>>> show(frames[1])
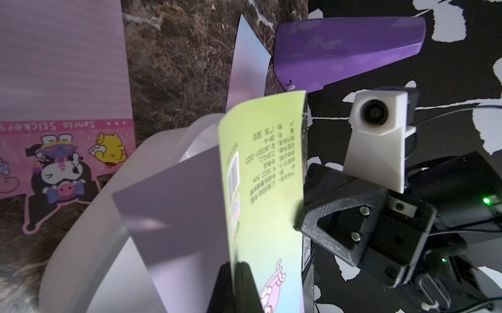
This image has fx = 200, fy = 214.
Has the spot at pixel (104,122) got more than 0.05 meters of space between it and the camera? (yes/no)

yes

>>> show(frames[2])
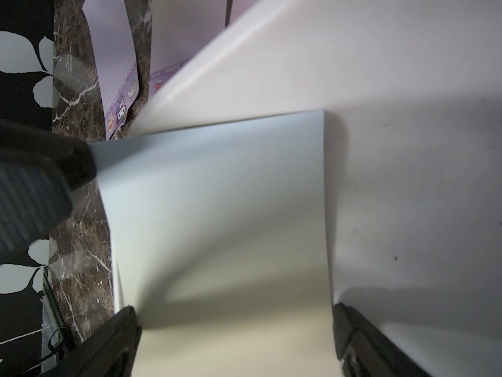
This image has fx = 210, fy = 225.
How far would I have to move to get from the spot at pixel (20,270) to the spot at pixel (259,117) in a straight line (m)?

0.735

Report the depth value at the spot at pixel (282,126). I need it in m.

0.076

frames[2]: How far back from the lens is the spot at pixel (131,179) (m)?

0.077

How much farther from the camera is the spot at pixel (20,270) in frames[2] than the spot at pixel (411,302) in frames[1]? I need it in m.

0.238

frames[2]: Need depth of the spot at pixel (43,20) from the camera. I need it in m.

0.428

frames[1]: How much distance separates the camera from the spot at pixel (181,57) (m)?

0.183

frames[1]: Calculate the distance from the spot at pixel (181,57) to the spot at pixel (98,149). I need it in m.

0.107

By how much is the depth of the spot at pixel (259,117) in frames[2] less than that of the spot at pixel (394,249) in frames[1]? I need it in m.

0.089

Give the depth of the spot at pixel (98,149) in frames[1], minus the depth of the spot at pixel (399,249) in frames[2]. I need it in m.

0.039

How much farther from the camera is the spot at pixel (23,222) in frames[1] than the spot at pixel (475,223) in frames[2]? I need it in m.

0.021

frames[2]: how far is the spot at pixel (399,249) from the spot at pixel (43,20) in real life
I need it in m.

0.708

